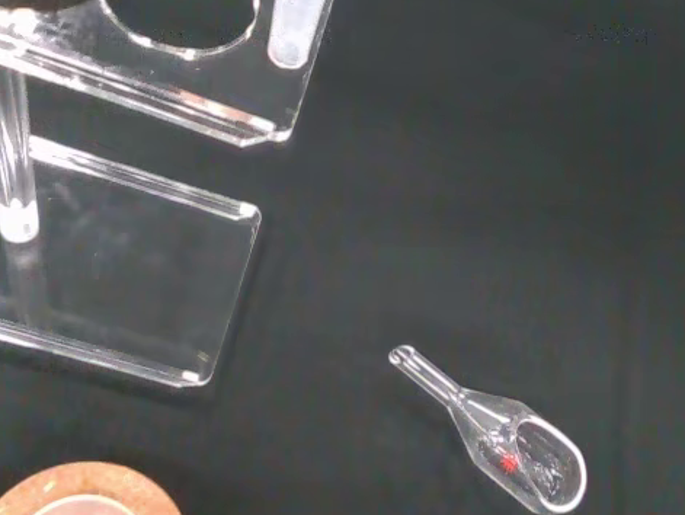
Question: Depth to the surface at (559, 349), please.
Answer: 448 millimeters

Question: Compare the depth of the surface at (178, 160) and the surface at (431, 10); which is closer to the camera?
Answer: The surface at (178, 160)

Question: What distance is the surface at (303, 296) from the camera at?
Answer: 428 millimeters

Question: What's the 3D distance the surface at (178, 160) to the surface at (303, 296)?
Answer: 93 millimeters

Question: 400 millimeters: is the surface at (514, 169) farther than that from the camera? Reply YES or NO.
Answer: YES

